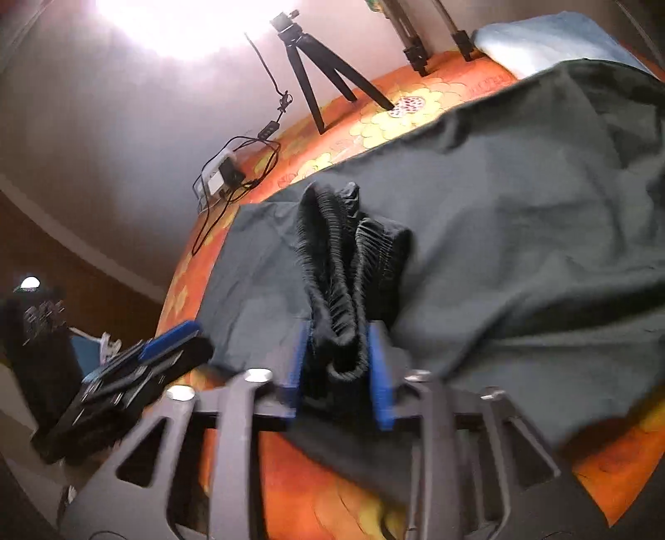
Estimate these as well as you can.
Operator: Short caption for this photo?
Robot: Robot gripper grasping dark fabric
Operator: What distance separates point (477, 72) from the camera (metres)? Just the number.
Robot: 0.237
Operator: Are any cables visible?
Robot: Yes, black cables
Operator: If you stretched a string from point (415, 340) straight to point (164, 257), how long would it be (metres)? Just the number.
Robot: 1.340
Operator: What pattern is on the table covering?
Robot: Flowers on orange
